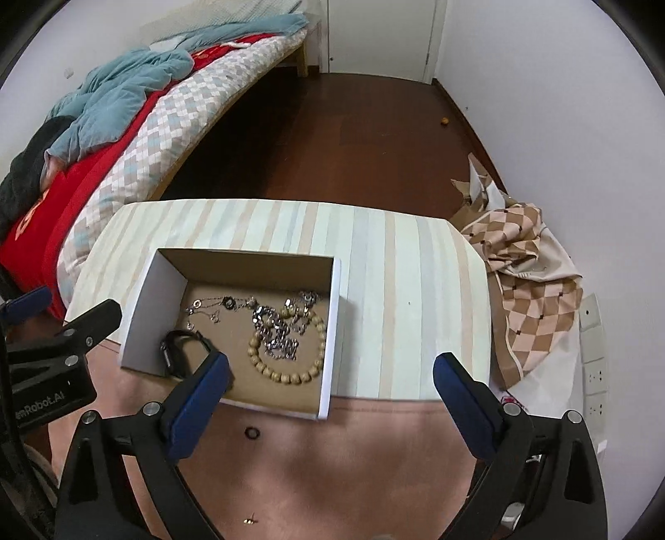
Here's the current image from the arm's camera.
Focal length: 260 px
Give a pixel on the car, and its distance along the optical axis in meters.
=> Not in this picture
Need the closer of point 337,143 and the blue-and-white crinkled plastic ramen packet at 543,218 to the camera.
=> Not in the image
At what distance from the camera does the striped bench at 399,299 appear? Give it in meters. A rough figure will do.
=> 0.25 meters
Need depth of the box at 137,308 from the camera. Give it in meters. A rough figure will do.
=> 0.18 meters
